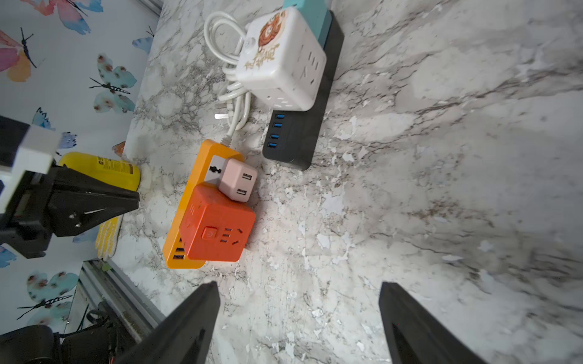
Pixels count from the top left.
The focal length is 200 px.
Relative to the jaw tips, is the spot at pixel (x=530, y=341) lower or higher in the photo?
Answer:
The spot at pixel (x=530, y=341) is lower in the photo.
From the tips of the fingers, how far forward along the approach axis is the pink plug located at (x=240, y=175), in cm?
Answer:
It's 14.9 centimetres.
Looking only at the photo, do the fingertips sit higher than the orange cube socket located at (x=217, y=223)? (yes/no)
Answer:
No.
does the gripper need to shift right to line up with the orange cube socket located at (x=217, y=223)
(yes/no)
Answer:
No.
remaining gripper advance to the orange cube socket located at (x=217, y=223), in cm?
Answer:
It's 10.9 centimetres.
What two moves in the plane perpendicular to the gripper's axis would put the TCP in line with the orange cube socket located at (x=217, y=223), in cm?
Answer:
It's 8.1 centimetres left and 4.4 centimetres down.
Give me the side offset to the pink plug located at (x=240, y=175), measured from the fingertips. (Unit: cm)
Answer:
It's 6.3 centimetres left.
